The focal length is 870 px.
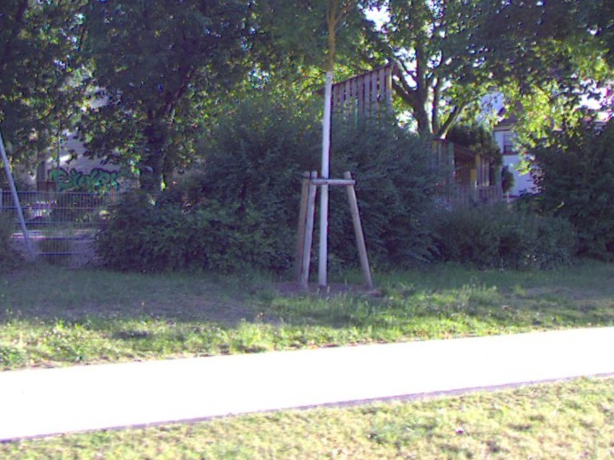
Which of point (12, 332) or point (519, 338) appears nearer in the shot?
point (12, 332)

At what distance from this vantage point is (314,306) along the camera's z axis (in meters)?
9.32

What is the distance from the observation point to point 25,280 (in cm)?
955

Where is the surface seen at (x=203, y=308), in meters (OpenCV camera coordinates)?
(-1.03, 0.75, 8.67)

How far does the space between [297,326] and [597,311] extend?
4.15m

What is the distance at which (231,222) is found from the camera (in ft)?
37.9

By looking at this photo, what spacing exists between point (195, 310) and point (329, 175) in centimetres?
292

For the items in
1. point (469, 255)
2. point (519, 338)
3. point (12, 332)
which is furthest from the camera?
point (469, 255)

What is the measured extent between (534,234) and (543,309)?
193 inches

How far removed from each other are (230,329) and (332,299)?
1.73 m

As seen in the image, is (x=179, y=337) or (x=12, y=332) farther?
(x=179, y=337)

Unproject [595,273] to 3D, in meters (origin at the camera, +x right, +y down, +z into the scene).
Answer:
(3.88, 0.57, 13.28)

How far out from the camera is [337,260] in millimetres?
12827

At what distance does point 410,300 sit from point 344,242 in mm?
3099

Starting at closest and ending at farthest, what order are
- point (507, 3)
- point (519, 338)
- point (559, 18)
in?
point (519, 338) → point (507, 3) → point (559, 18)

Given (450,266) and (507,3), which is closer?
(450,266)

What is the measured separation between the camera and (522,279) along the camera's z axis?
482 inches

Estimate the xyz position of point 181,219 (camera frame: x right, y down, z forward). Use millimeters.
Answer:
(-1645, -118, 11419)

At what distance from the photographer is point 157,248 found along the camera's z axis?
11666 millimetres

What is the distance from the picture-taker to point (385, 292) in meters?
10.0

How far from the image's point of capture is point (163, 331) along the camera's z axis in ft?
25.0

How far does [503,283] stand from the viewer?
38.4 feet

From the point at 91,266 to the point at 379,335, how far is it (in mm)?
4118
